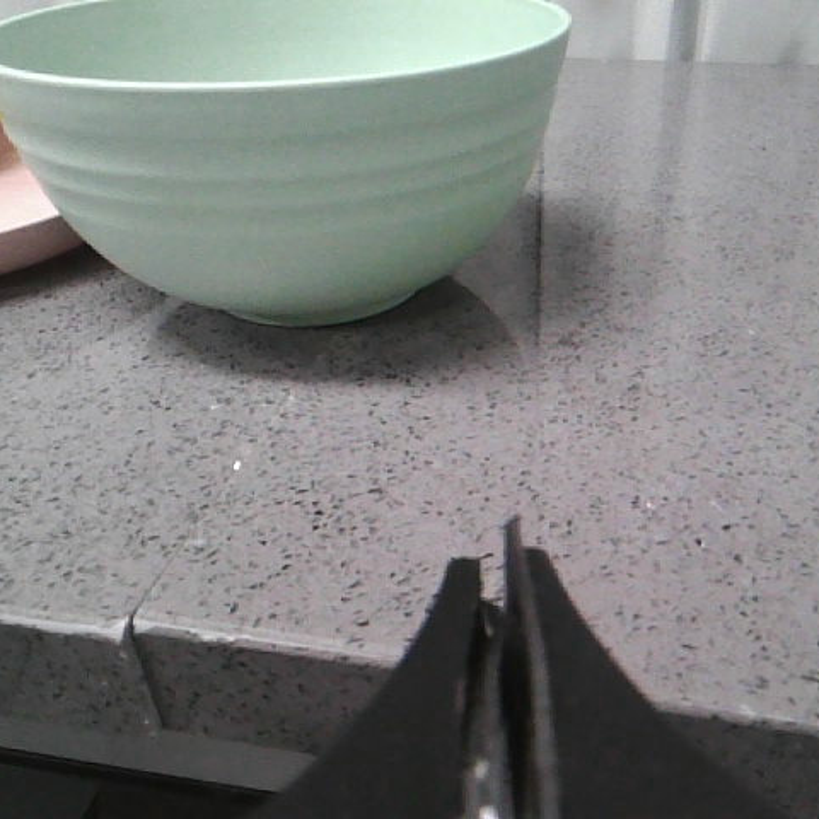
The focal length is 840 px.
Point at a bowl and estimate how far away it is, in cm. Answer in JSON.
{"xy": [278, 161], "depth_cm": 22.3}
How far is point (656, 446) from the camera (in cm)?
24.3
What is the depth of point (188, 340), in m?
0.298
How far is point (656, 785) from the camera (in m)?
0.064
